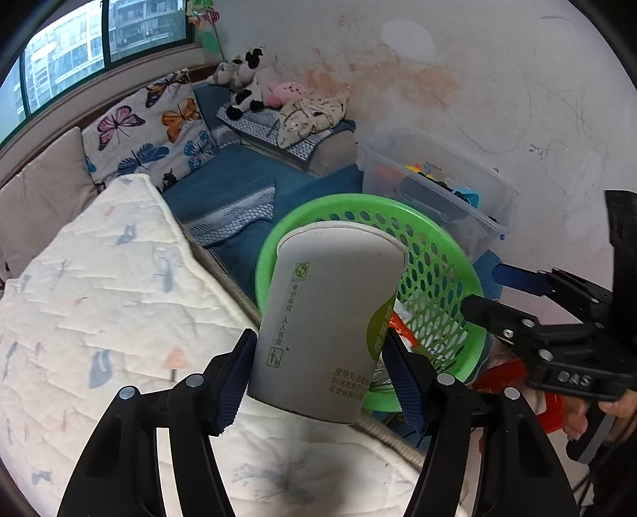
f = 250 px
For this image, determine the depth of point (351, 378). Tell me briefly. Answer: In this image, the depth of point (351, 378) is roughly 88 millimeters.
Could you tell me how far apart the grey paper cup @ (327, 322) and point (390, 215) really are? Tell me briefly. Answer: The real-world distance between the grey paper cup @ (327, 322) and point (390, 215) is approximately 282 millimeters.
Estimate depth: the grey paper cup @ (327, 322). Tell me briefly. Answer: The estimated depth of the grey paper cup @ (327, 322) from the camera is 93 millimeters.
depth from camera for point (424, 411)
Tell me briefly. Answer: Seen from the camera, point (424, 411) lies at a depth of 63 millimeters.
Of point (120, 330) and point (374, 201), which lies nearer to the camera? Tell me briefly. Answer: Of the two, point (120, 330) and point (374, 201), the one nearest the camera is point (120, 330).
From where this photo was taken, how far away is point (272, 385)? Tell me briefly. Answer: Relative to the camera, point (272, 385) sits at a depth of 87 millimeters.
